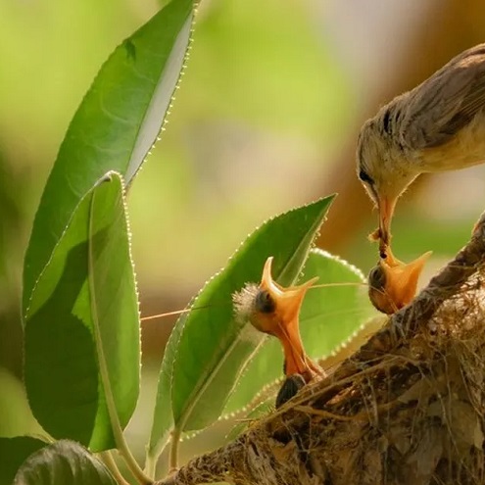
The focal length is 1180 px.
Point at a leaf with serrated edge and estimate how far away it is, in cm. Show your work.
Position in the image: (85, 325)
Edges: (75, 439), (99, 180)
Apparent size = √((99 - 75)² + (439 - 180)²) = 260 px
Real size ≈ 6.2 cm
Depth = focal length × real size / apparent size = 1180 × 6.2 / 260 = 28.1 cm
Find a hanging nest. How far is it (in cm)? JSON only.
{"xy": [394, 437], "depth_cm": 27.1}
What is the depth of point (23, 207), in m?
0.366
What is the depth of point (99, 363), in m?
0.286
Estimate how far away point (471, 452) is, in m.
0.272
